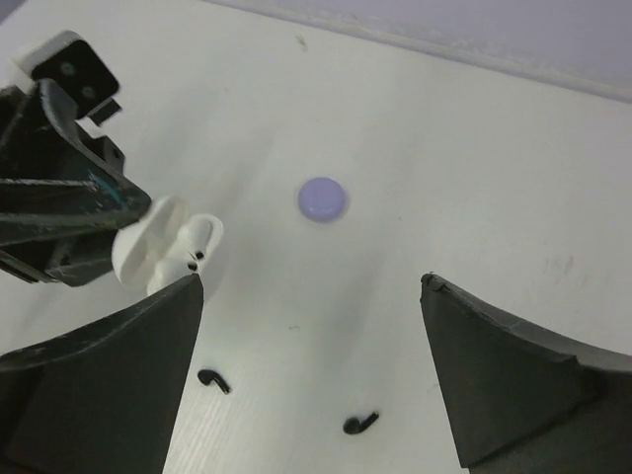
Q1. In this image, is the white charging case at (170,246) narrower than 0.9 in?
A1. No

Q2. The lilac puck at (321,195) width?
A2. 1.9 in

